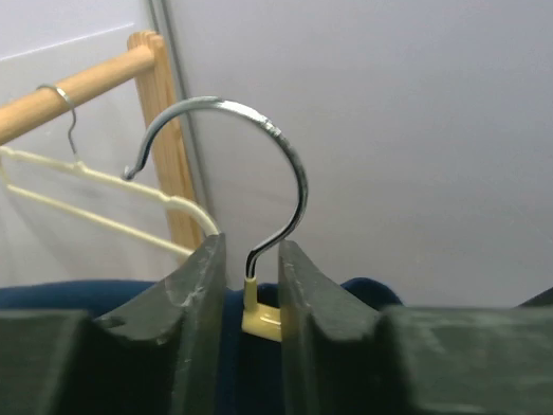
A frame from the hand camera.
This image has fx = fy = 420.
Tell me the distance from the viewpoint to the spot at pixel (255, 54).
61.9 centimeters

Depth to the spot at pixel (192, 55), please.
68.7 centimeters

In terms of depth, which comes first from the camera: the spot at pixel (31, 72) or the spot at pixel (36, 122)?
The spot at pixel (36, 122)

What is the distance between the spot at pixel (36, 122) and the spot at pixel (255, 54), measured point to point?
36.2 centimeters

Where along the depth axis is the spot at pixel (139, 62), counting from the camera?
45.3 centimeters

